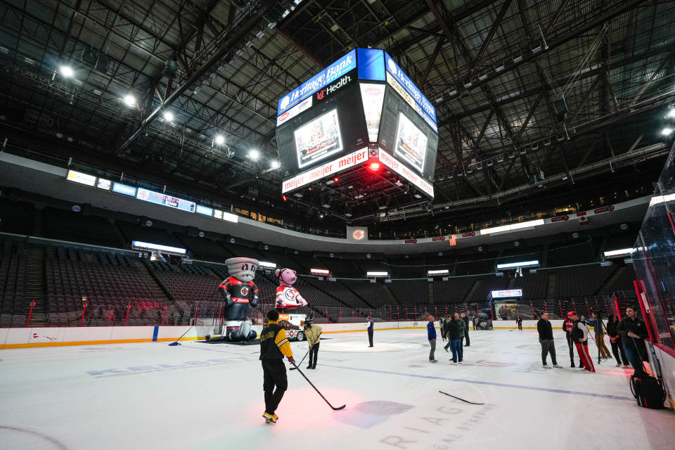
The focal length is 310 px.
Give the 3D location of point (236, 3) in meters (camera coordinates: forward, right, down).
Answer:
(12.10, -3.94, -8.64)

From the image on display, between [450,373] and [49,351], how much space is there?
566 inches

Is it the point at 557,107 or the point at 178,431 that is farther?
the point at 557,107

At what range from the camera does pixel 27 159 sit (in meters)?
19.4

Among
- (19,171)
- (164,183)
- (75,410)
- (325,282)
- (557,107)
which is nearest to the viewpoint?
(75,410)

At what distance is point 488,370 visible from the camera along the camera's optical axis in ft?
26.2

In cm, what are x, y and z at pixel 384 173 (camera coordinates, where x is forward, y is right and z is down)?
(1154, 177, -193)

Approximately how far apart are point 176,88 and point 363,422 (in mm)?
16954

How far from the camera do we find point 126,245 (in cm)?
2592

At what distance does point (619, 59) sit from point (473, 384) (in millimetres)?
20842

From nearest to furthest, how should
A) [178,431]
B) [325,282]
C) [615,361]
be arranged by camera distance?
[178,431], [615,361], [325,282]

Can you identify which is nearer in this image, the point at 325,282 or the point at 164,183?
the point at 164,183

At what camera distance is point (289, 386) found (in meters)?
6.39

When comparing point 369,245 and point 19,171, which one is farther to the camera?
point 369,245

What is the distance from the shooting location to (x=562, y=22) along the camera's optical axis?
1559 cm

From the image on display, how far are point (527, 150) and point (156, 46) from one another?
72.4ft

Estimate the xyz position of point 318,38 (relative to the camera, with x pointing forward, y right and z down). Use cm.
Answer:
(1479, -89, -892)

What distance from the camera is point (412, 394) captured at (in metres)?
5.59

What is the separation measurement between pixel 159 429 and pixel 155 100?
2097 cm

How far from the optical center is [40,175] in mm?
20438

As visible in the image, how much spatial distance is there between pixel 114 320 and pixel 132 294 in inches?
147

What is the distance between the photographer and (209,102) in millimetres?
20062

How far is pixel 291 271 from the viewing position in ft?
53.1
